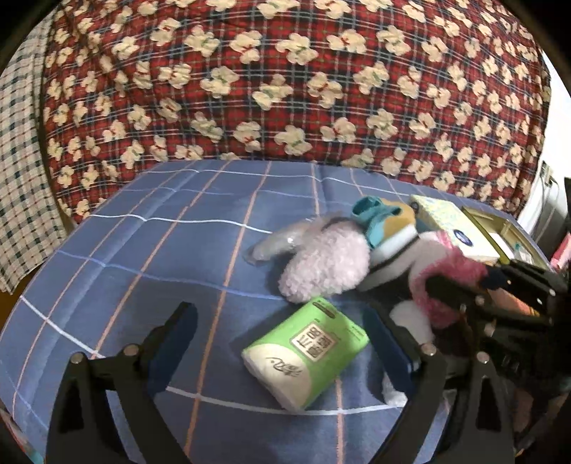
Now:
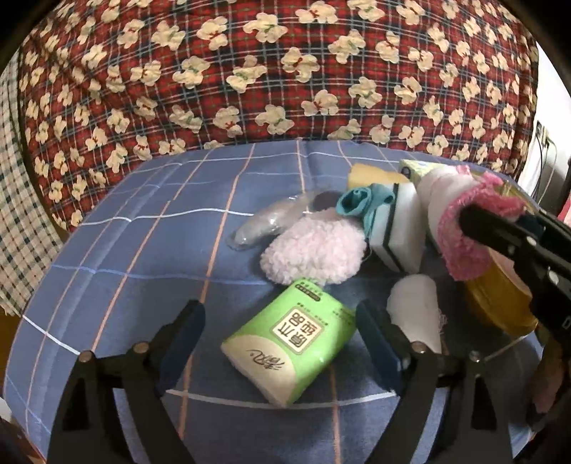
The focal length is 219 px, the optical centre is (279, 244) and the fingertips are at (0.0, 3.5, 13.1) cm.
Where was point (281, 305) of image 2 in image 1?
[300, 319]
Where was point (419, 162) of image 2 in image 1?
[427, 199]
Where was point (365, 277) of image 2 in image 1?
[373, 301]
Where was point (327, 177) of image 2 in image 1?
[340, 203]
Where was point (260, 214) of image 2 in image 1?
[279, 233]
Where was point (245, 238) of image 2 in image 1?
[262, 254]
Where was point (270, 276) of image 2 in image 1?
[289, 294]
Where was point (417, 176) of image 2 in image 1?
[425, 212]
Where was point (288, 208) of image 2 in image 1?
[305, 229]
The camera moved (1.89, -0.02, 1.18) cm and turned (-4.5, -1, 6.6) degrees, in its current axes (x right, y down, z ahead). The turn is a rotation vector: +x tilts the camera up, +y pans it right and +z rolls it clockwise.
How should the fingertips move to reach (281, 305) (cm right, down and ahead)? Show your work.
In image 1: (300, 319)
Lens distortion: small
Corrected for the turn = (300, 319) rotated by (4.5, 1, -6.6) degrees = (311, 297)
Shift in x = 311 - 281 = 30 px
Pixels from centre = 311 - 279 = 32 px
Depth = (focal length · move right - pixels from centre · move ahead) / shift = (219 · 1.89 - 32 · 1.18) / 30 = (413.91 - 37.76) / 30 = 376.15 / 30 = 12.5 cm
Right of the camera = (x - centre x) · depth / focal length = (281 - 279) · 12.5 / 219 = 0.1 cm
Down from the camera = (y - centre y) · depth / focal length = (305 - 244) · 12.5 / 219 = 3.5 cm
From the fingertips = (right, down, depth) - fingertips = (0.1, 3.5, 12.5) - (0.0, 3.5, 13.1) = (0.1, 0.0, -0.6) cm
Is that point where the fingertips would close? yes
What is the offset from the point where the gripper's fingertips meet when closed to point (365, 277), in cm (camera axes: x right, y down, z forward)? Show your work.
In image 1: (373, 301)
Lens distortion: too large to triangulate
Depth by eye ≈ 16.5 cm
Right of the camera ≈ 6.9 cm
Down from the camera ≈ 2.7 cm
From the fingertips = (right, down, depth) - fingertips = (6.9, 2.7, 16.5) - (0.0, 3.5, 13.1) = (6.9, -0.8, 3.4) cm
Is that point where the fingertips would close? no
